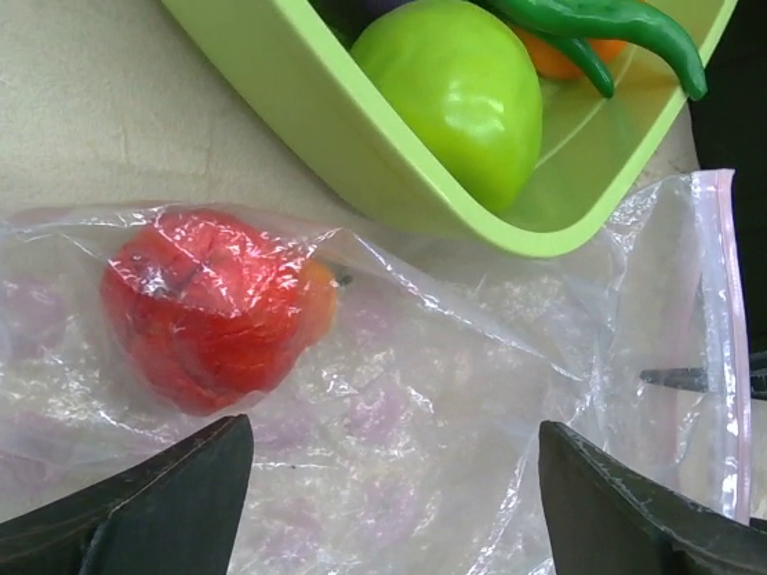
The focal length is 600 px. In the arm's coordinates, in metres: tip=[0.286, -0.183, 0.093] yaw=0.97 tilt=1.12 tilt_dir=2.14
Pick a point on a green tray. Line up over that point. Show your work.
Green tray: at (266, 42)
Spot straight below the gripper: (253, 427)
Gap right in the picture ≈ -0.027 m (measured in the arm's xy plane; from this camera angle, the point appears right of the landing spot)
Gap up in the picture ≈ 0.107 m
Picture right, in the arm's axes = (cos(yaw), sin(yaw)) = (cos(0.97), sin(0.97)) = (0.565, 0.825)
Picture up, in the arm's axes = (-sin(yaw), cos(yaw)) = (-0.825, 0.565)
Move = gap right × picture right + gap up × picture up = -0.027 × (0.565, 0.825) + 0.107 × (-0.825, 0.565) = (-0.104, 0.038) m
New position = tip + move = (0.286, -0.183) + (-0.104, 0.038) = (0.182, -0.145) m
Length of the move = √((-0.104)² + 0.038²) = 0.111 m
Already lined up (within 0.02 m)? 0.111 ≥ 0.02, so no
